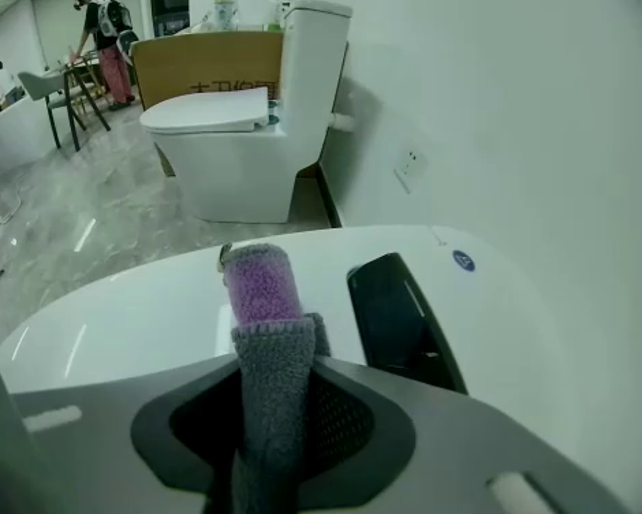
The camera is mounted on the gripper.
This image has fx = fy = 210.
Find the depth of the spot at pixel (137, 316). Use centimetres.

10.9 centimetres

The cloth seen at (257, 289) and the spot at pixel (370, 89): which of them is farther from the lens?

The spot at pixel (370, 89)

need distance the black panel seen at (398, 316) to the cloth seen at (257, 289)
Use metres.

0.086 metres

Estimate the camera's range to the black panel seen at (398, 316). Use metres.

0.123 metres

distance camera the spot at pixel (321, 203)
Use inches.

39.1 inches

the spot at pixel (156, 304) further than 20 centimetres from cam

No

